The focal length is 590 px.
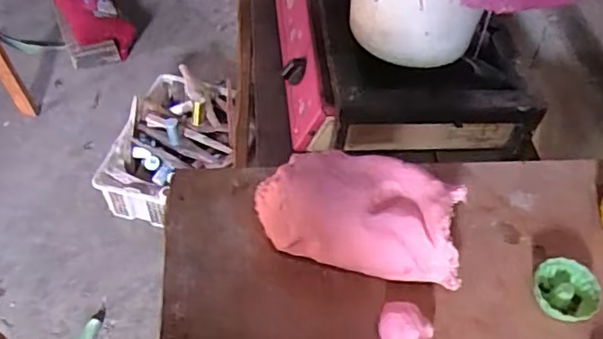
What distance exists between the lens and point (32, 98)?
1.955 metres

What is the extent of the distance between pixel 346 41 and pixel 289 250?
482 millimetres

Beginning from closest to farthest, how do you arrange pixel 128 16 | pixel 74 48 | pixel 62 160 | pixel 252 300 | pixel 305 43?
pixel 252 300
pixel 305 43
pixel 62 160
pixel 74 48
pixel 128 16

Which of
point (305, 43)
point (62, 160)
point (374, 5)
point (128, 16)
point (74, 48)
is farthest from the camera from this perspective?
point (128, 16)

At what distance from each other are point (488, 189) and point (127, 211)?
1.283 meters

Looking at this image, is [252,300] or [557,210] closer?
[252,300]

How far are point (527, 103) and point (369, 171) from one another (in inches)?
16.01

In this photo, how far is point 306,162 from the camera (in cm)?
54.8

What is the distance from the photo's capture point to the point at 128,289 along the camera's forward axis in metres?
1.580

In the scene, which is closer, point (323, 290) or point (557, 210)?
point (323, 290)

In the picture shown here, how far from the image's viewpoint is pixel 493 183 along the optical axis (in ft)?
2.176

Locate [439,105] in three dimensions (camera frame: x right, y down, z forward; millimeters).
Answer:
(197, -91, 831)

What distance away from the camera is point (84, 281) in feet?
5.274

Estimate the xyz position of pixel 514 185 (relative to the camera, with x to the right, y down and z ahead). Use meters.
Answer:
(0.242, 0.018, 0.663)

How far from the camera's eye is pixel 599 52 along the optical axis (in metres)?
1.016

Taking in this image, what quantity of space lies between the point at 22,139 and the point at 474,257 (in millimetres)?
1762

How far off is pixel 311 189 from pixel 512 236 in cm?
23.4

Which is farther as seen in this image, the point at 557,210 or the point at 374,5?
the point at 374,5

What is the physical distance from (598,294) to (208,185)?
0.404 metres

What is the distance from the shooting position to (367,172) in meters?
0.551

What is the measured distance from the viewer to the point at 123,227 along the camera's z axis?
170.8cm

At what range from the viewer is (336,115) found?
0.859 m

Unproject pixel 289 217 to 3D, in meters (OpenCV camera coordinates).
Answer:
(-0.010, 0.043, 0.532)
